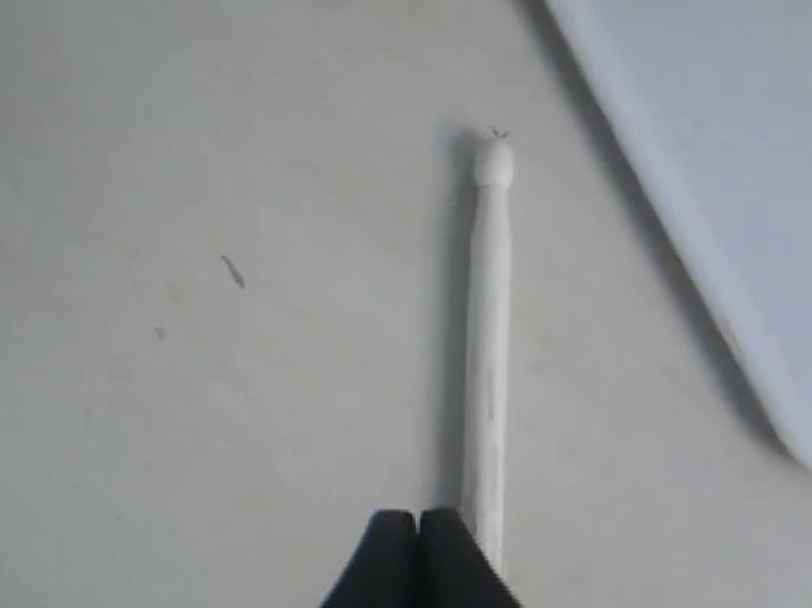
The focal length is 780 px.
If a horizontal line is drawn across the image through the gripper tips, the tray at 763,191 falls above it.
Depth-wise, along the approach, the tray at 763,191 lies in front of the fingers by 19 centimetres.
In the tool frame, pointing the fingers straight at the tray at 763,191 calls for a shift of 13 centimetres right and 3 centimetres up.
